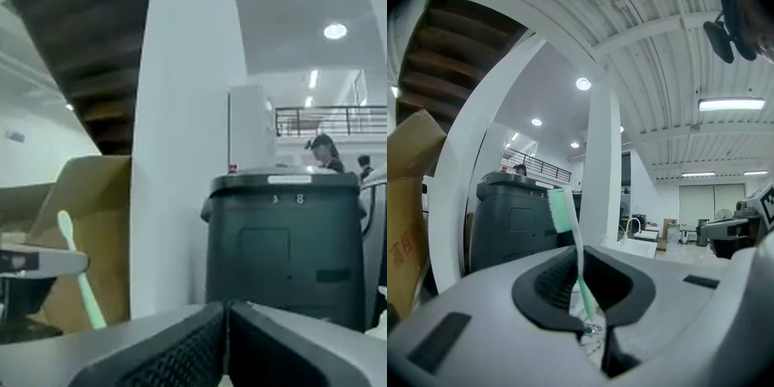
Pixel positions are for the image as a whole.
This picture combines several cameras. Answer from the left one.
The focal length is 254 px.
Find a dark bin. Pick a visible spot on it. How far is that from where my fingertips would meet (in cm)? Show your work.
Where the fingertips would meet: pixel (216, 293), depth ~ 10.7 cm
Dark bin: pixel (296, 242), depth ~ 78.1 cm
Forward = object depth - fingertip depth = 78.1 - 10.7 = 67.4 cm
Right of the fingertips ~ 21.1 cm
Down from the fingertips ~ 16.5 cm
Total distance = sqrt(forward**2 + right**2 + down**2) = sqrt(67.4**2 + 21.1**2 + 16.5**2) = 72.5 cm
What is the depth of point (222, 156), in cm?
178.5
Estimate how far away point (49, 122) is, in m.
3.087
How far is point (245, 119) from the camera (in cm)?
195.1
